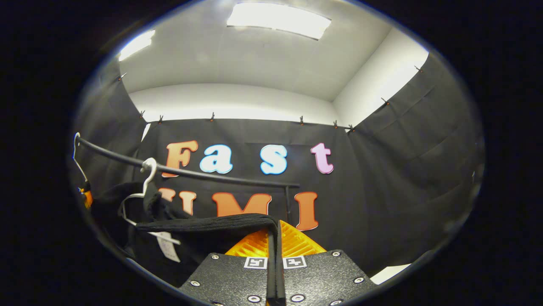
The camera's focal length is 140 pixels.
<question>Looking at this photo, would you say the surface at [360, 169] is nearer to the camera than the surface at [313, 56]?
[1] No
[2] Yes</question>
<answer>[2] Yes</answer>
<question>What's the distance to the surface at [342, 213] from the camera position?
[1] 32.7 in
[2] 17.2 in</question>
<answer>[1] 32.7 in</answer>
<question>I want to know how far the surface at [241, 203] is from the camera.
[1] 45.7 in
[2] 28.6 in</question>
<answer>[2] 28.6 in</answer>
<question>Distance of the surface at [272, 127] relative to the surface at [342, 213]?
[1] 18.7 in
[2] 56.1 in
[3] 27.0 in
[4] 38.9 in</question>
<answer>[4] 38.9 in</answer>
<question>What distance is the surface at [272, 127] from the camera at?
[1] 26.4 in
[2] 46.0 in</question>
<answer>[2] 46.0 in</answer>
